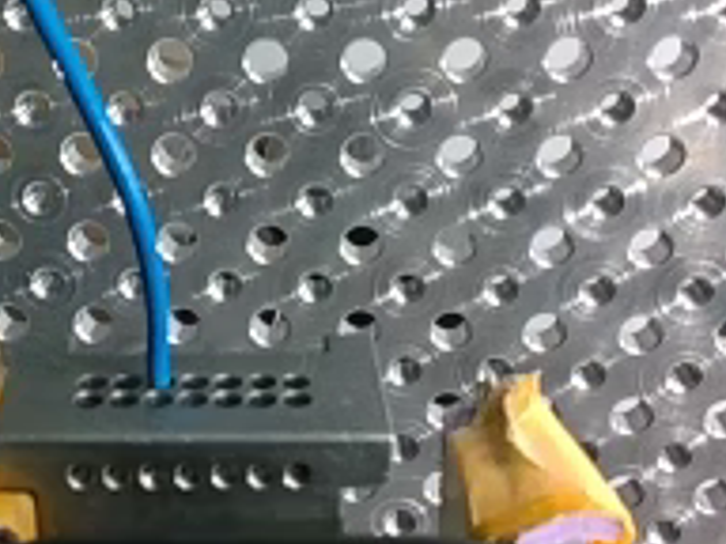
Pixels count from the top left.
| lens-to-grey connector located at (187, 432) distance | 5 in |
| far object the point at (376, 47) vs the point at (599, 496) | the point at (376, 47) |
| 3D distance between the point at (606, 307) and the grey connector located at (187, 432) | 6 in |
| depth reading for the point at (156, 198) | 10 in |
| Euclidean the point at (319, 315)–the point at (432, 119) | 2 in |
| camera depth of the point at (319, 315) | 10 in |
| the point at (432, 119) depth | 9 in |
